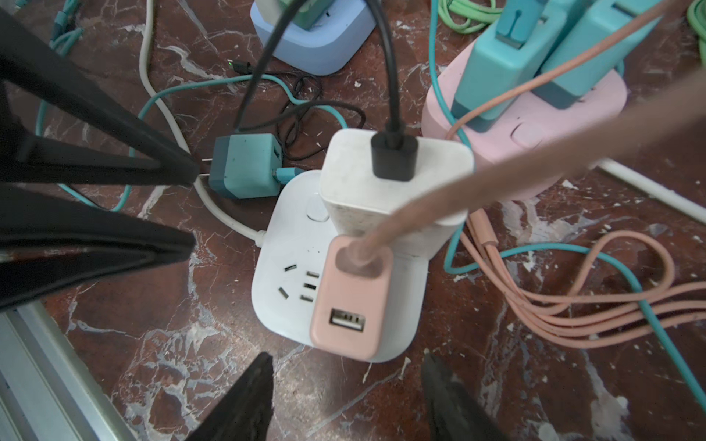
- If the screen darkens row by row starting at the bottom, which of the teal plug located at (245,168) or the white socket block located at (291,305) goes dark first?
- the white socket block
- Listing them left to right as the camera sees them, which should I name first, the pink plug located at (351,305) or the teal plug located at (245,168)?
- the teal plug
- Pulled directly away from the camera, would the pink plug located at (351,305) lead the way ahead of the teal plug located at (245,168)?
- no
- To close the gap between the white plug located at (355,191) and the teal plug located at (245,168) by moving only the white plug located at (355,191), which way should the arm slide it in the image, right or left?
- left
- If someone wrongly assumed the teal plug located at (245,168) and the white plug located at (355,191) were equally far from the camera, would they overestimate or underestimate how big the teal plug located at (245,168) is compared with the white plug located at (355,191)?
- underestimate
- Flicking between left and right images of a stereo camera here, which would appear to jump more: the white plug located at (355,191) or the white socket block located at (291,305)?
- the white plug
